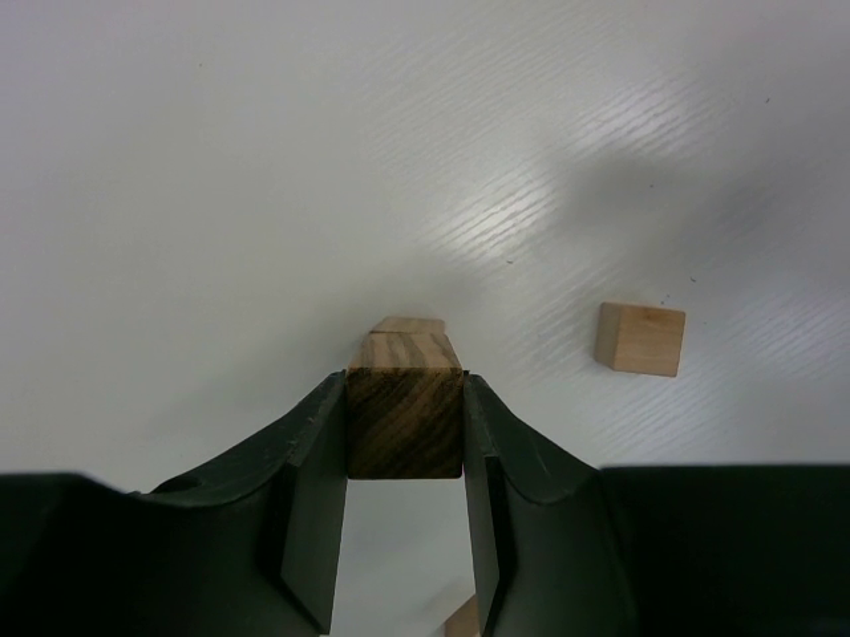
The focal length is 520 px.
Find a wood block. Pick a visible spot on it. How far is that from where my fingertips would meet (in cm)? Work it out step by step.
Where the fingertips would meet: pixel (406, 383), depth ≈ 14.9 cm
Wood block: pixel (639, 339), depth ≈ 23.1 cm
Forward = object depth - fingertip depth = 23.1 - 14.9 = 8.2 cm
Right of the fingertips ≈ 10.0 cm
Down from the fingertips ≈ -1.0 cm
Distance = √(forward² + right² + down²) = √(8.2² + 10.0² + (-1.0)²) = 13.0 cm
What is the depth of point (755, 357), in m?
0.26
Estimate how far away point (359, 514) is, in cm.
27.2
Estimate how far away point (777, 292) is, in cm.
25.5
